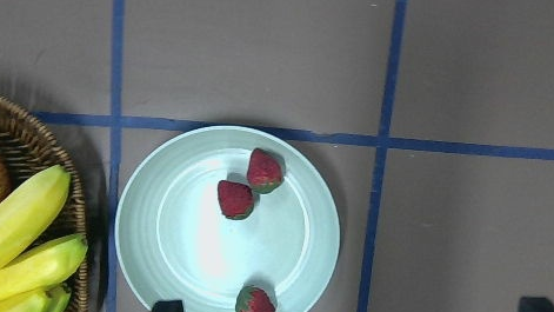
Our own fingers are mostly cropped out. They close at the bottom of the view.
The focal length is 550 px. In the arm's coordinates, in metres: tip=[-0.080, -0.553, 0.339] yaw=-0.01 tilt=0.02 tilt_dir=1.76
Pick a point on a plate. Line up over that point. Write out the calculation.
Plate: pixel (192, 254)
Where the gripper would land: (333, 150)
Error right in the image ≈ -0.130 m
Error up in the image ≈ -0.092 m
Image right, in the arm's axes = (cos(yaw), sin(yaw)) = (cos(-0.01), sin(-0.01)) = (1.000, -0.010)
Image up, in the arm's axes = (-sin(yaw), cos(yaw)) = (0.010, 1.000)
Move = error right × image right + error up × image up = -0.130 × (1.000, -0.010) + (-0.092) × (0.010, 1.000) = (-0.131, -0.091) m
Target = tip + move = (-0.080, -0.553) + (-0.131, -0.091) = (-0.211, -0.644) m
Length of the move = √((-0.131)² + (-0.091)²) = 0.160 m
Lined up before moving (within 0.02 m)? 0.160 ≥ 0.02, so no
